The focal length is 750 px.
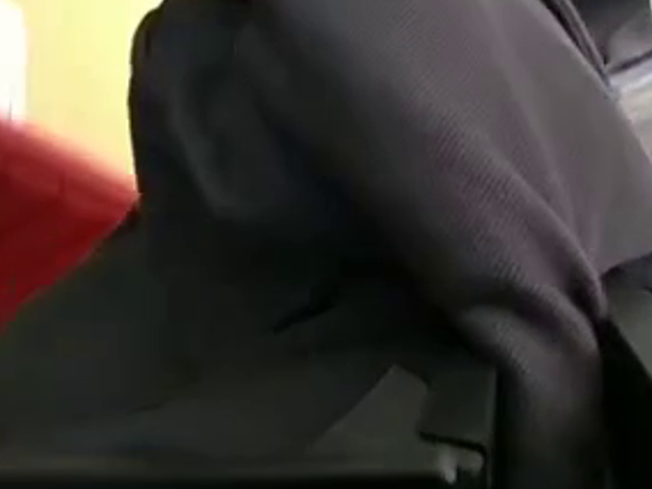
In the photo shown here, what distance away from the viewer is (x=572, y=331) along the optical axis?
0.275 ft

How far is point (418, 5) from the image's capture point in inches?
3.88

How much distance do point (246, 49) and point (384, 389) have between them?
6.2 cm

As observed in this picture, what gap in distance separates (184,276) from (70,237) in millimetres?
342

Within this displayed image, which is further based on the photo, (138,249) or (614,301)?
(138,249)

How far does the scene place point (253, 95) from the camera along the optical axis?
0.11m

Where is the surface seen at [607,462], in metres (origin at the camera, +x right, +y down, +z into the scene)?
(0.031, 0.024, 0.080)

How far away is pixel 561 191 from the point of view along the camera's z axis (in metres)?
0.09

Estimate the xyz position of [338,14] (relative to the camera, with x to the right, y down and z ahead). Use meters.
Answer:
(0.002, -0.031, 0.100)

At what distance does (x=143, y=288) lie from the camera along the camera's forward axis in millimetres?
127

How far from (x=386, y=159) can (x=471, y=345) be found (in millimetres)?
27

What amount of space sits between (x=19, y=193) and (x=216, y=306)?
32.8 centimetres

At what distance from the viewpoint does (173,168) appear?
0.12 meters

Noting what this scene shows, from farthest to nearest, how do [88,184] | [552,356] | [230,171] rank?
[88,184] → [230,171] → [552,356]

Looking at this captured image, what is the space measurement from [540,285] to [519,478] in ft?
0.07

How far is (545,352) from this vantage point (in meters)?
0.08

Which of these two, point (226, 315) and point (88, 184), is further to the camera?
point (88, 184)

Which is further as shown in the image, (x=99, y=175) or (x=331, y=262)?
(x=99, y=175)

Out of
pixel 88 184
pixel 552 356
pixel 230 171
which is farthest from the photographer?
pixel 88 184

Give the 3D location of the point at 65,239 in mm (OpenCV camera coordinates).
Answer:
(-141, -4, 445)

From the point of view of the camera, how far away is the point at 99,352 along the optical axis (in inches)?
4.97

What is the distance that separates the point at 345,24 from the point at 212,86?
2.9cm

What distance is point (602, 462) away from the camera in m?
0.08
